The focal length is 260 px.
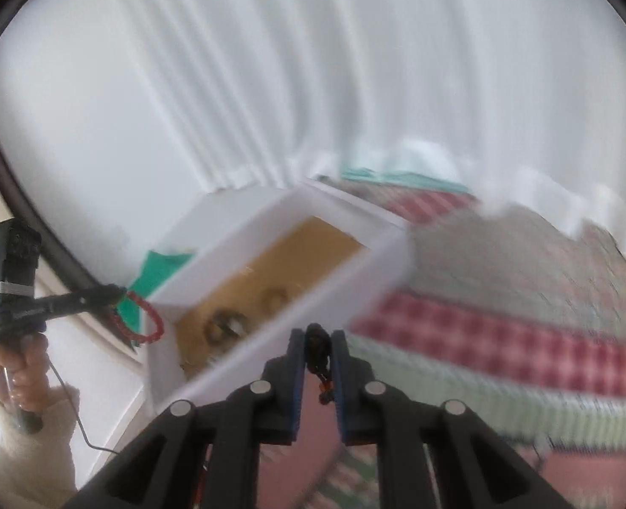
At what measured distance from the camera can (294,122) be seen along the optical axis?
0.621 meters

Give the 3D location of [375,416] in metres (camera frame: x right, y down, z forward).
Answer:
(0.020, 0.051, 0.069)

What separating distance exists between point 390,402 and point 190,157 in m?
1.177

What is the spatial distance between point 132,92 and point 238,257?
2.987 ft

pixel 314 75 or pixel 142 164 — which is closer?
pixel 314 75

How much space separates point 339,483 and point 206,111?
1.019 m

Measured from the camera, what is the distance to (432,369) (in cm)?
28.6

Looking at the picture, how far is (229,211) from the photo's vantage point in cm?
88.7

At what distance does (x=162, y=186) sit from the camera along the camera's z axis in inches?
37.96

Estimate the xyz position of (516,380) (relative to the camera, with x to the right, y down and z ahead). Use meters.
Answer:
(0.253, 0.153, 0.221)

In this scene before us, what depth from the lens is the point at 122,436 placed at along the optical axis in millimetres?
965

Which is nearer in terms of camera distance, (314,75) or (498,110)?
(498,110)

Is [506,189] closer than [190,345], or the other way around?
[506,189]

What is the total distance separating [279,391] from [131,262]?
112.6 centimetres

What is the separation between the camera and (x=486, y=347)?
0.893ft

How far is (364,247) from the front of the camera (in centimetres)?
48.8

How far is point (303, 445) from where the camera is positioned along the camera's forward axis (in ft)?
0.890
